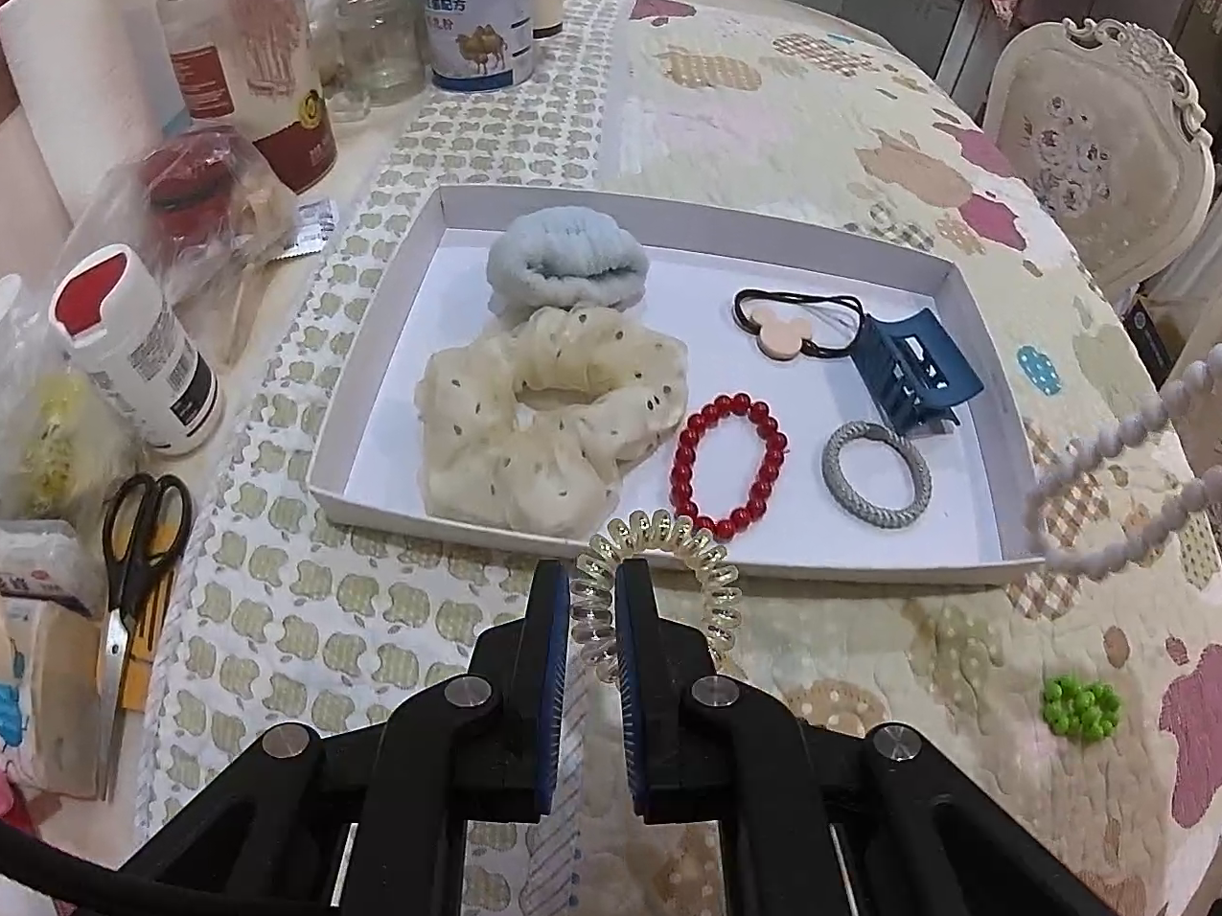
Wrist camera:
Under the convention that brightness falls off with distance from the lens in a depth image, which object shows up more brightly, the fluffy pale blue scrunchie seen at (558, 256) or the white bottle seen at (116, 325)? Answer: the white bottle
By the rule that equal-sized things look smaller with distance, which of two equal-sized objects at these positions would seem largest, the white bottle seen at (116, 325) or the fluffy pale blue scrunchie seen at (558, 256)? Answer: the white bottle
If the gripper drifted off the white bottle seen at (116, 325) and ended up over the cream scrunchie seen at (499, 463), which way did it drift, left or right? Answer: right
